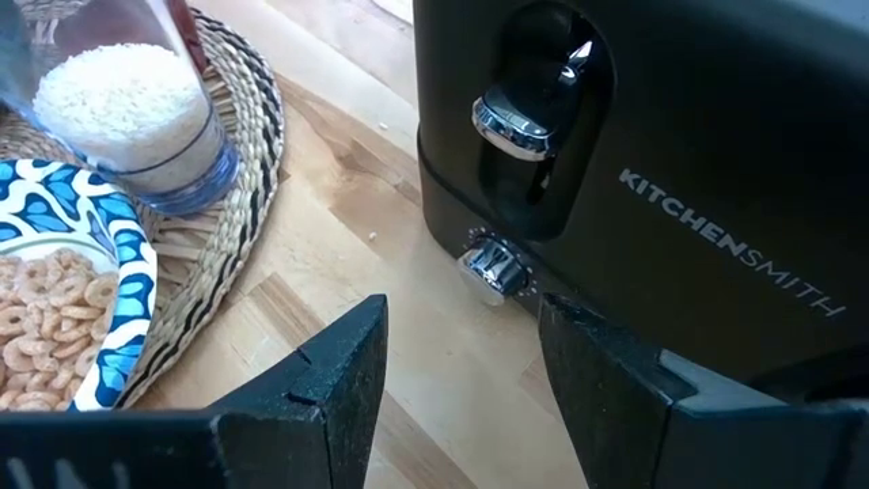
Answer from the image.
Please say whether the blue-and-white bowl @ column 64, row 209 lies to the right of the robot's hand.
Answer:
No.
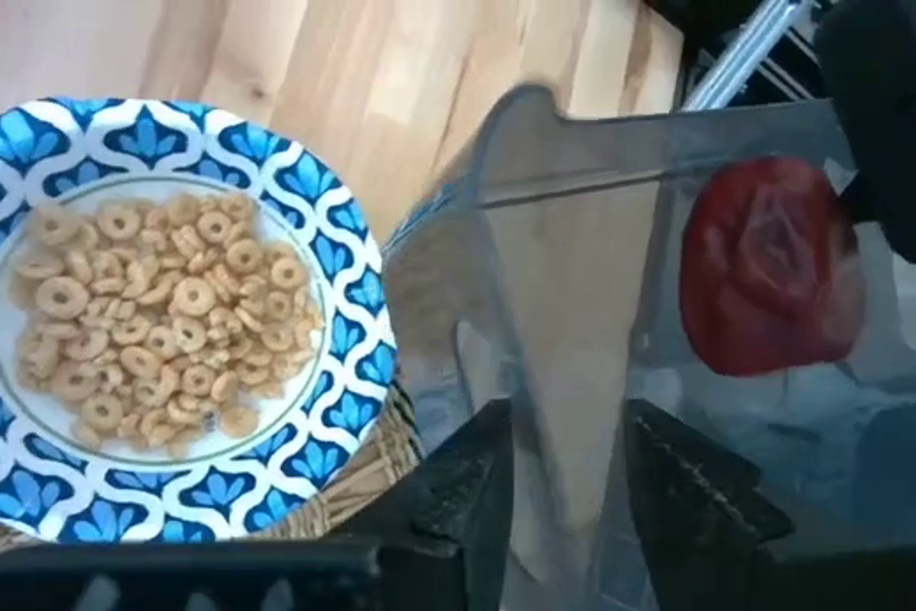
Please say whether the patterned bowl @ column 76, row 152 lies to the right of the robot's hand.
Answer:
No.
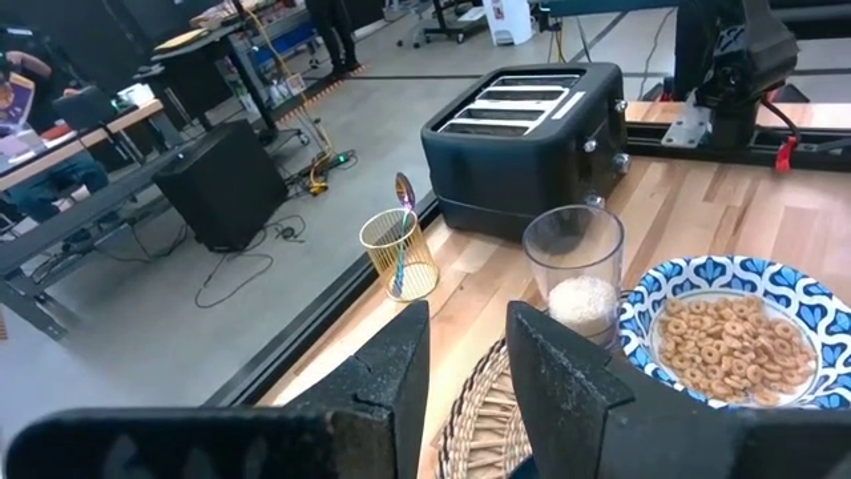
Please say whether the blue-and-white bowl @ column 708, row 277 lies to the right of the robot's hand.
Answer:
Yes.
